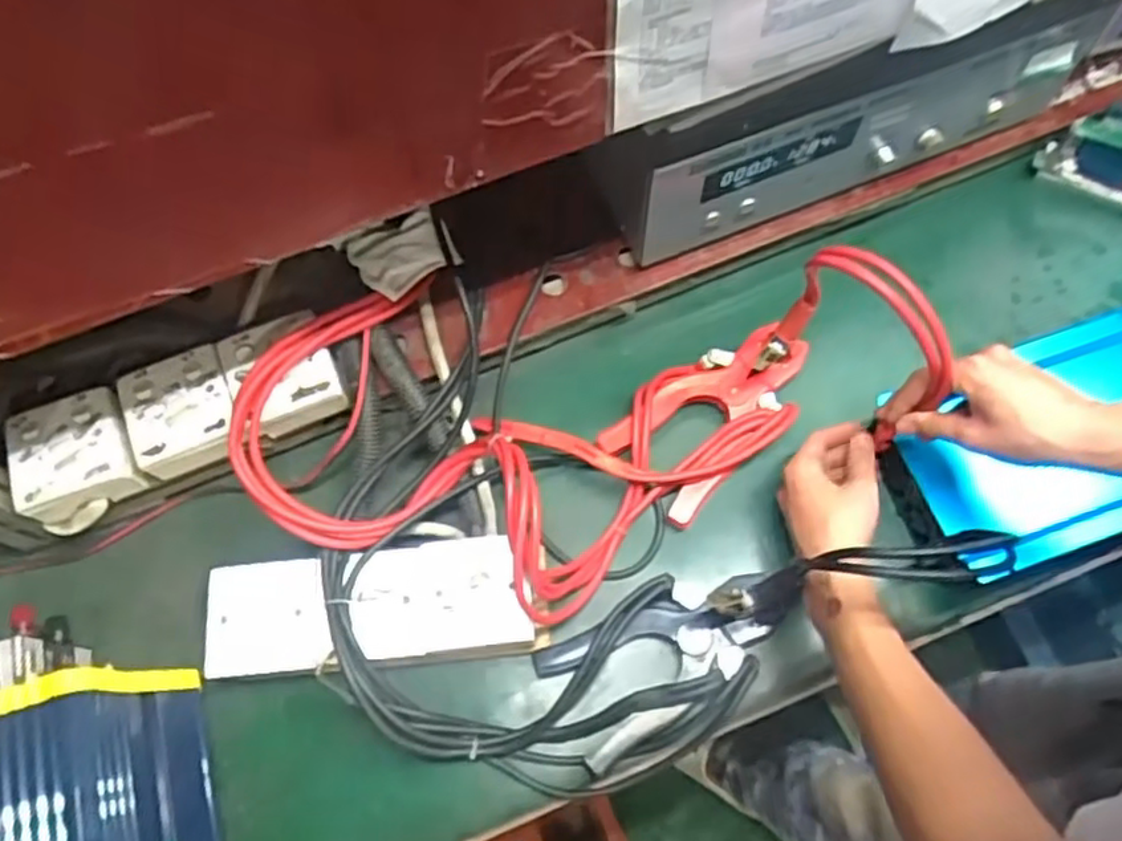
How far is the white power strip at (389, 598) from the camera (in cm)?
66.5
